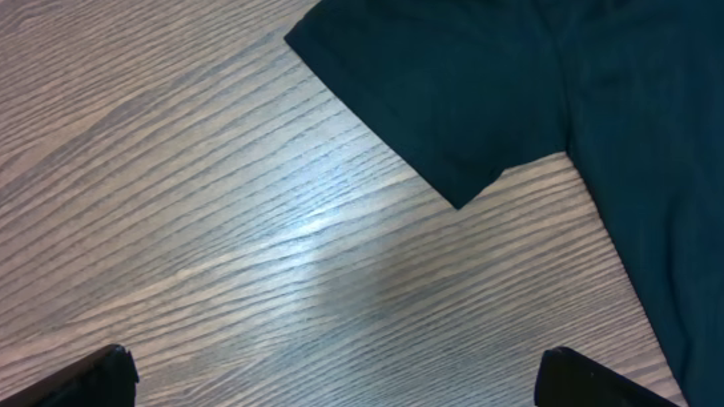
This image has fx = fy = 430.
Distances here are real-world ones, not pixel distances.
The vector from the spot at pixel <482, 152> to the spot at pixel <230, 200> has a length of 163 mm.
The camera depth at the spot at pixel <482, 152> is 275 mm.
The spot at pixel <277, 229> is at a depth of 278 mm.
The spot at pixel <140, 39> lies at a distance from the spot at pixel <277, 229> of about 158 mm.
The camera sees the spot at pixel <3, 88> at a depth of 281 mm.
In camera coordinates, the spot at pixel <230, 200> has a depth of 278 mm.
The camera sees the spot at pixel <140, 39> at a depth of 281 mm.
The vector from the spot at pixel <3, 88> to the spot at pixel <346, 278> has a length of 270 mm.
